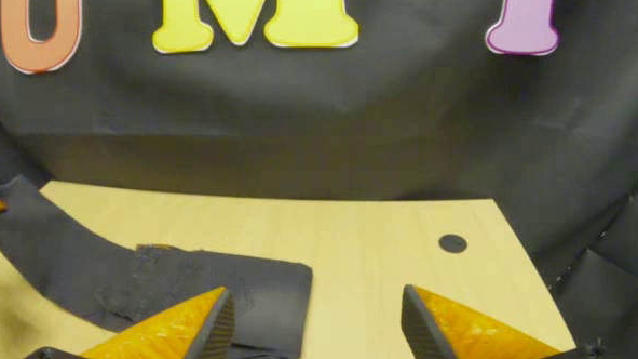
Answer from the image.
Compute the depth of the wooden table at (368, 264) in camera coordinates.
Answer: About 56.5 centimeters
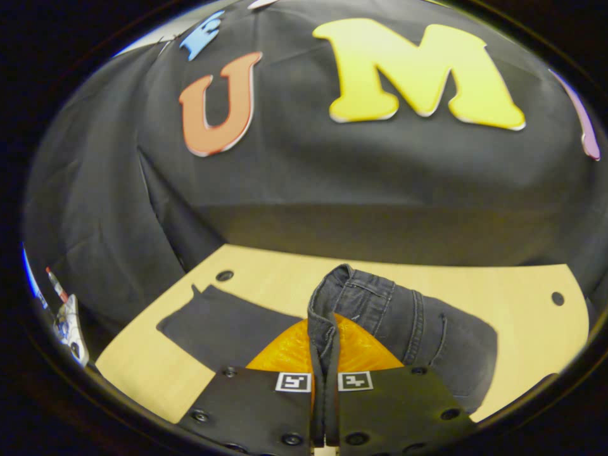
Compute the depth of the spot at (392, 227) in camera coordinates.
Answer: About 34.7 centimeters
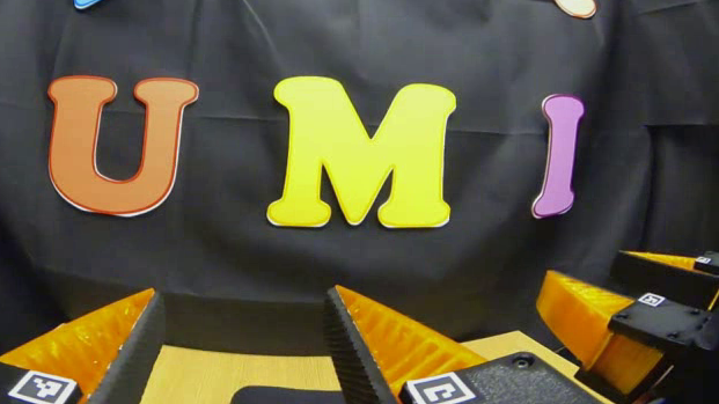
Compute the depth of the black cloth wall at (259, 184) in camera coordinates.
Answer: About 57.8 centimeters
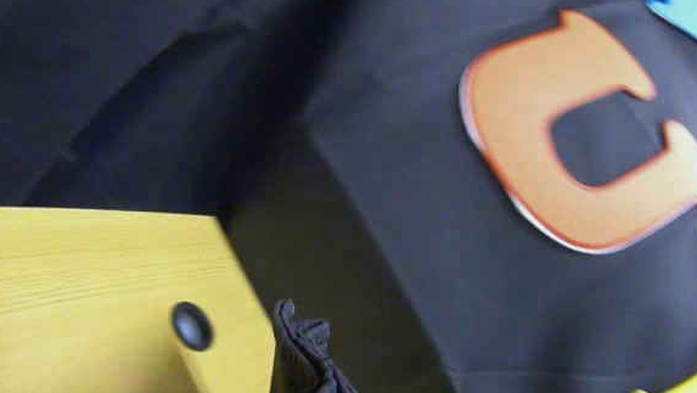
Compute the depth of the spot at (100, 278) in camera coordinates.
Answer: About 26.3 centimeters
